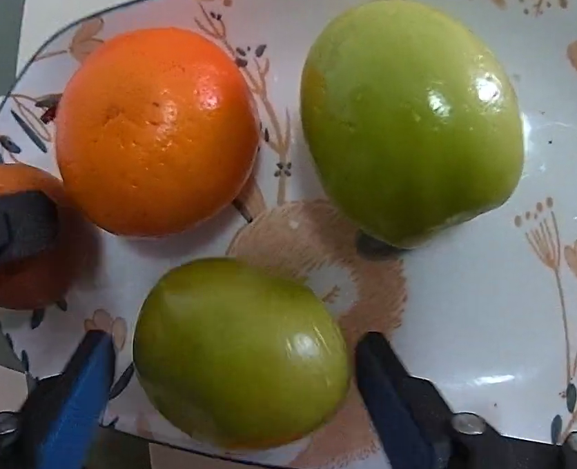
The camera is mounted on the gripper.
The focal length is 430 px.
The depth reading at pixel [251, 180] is 14.2 centimetres.
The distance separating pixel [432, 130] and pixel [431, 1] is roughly 6.1 centimetres.
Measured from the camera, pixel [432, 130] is 8.1 centimetres away.
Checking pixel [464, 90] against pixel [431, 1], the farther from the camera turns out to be pixel [431, 1].
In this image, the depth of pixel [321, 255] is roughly 13.7 centimetres.
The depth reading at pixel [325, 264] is 13.7 centimetres.
